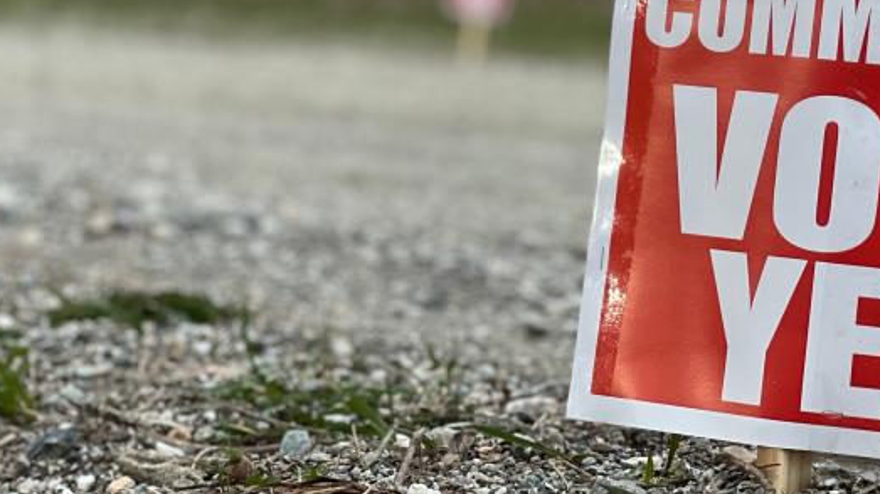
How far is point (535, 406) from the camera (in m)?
2.62
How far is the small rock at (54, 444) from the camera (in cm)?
246.7
